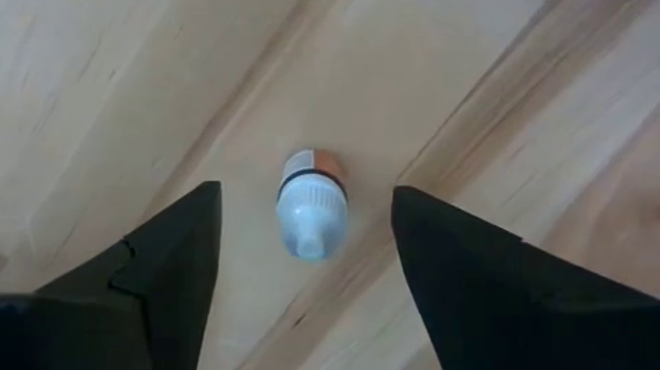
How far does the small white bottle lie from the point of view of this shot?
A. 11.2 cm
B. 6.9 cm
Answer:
A.
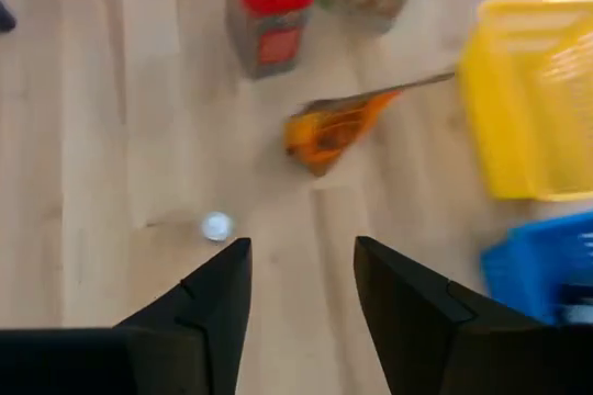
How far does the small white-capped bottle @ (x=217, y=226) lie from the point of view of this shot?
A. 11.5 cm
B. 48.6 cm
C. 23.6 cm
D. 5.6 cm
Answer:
C.
